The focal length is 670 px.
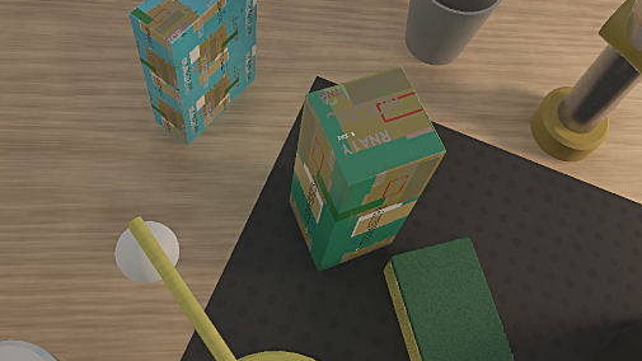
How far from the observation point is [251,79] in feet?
2.082

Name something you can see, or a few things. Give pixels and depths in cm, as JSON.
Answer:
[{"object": "box", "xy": [198, 40], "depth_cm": 49.5}, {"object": "ball", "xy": [137, 257], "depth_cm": 40.0}]

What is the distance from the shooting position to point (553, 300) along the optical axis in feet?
1.913

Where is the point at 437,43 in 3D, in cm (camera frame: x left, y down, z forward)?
(-11.1, -13.0, 62.9)

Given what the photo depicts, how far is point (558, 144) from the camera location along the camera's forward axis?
0.616 metres

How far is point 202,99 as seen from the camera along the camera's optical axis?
22.44 inches

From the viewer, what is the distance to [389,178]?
0.423 meters

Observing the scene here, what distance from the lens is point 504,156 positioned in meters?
0.636

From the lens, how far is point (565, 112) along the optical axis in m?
0.606

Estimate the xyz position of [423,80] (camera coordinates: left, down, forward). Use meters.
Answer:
(-0.103, -0.100, 0.662)

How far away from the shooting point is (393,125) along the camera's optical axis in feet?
1.389
